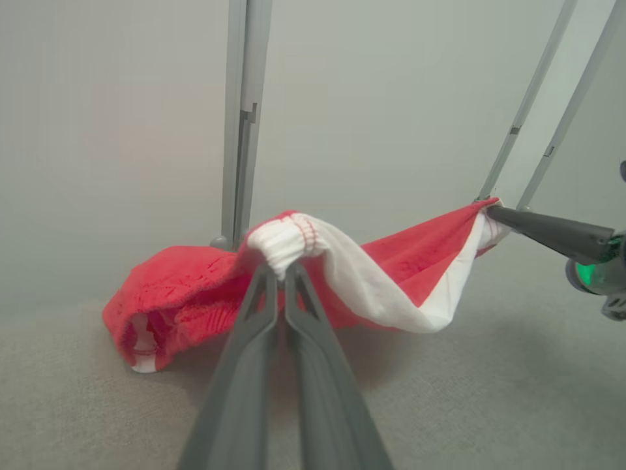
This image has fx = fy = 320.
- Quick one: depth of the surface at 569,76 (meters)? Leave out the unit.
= 0.991
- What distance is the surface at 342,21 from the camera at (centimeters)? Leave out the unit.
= 58.9
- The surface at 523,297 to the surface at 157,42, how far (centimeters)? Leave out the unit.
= 59.8
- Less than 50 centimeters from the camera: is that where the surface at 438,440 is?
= Yes
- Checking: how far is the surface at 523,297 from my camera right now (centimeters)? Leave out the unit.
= 42.0
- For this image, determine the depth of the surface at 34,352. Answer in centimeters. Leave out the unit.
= 23.7
